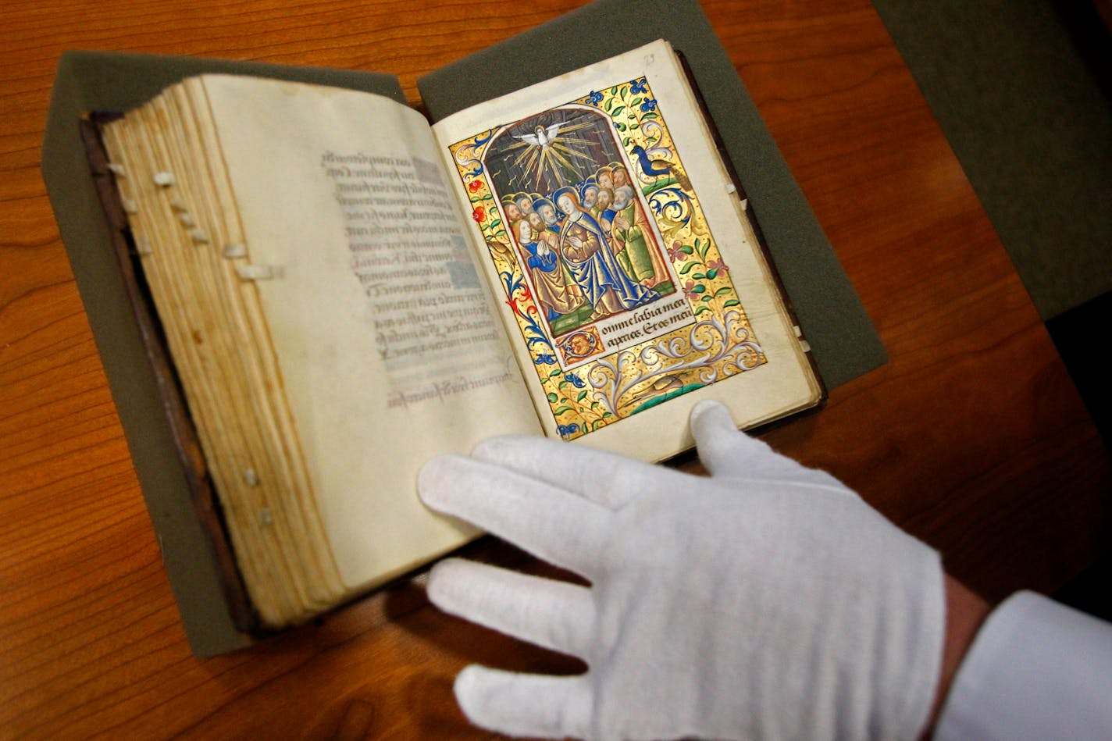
Q: The right page of book at (624, 258) — depth? Roughly is fine.
A: 13 inches
Q: In the real world, how wide is the white cotton glove? Roughly is fine.
A: 4 inches
Q: To pick up the left page of book at (353, 303), how wide is it across? Roughly is fine.
A: 4 inches
Q: is the right page of book at (624, 258) thinner than 2 inches across
A: no
Q: What's the span of the right page of book at (624, 258) along its longest direction? Roughly is fine.
A: 7 inches
Q: Would the open book at (436, 297) go between two walls 5 inches apart?
A: no
Q: How far is the right page of book at (624, 258) located from the left page of book at (353, 303)? Roughly is fine.
A: 5 inches
Q: In the real world, how long is the left page of book at (353, 303)? Roughly is fine.
A: 7 inches
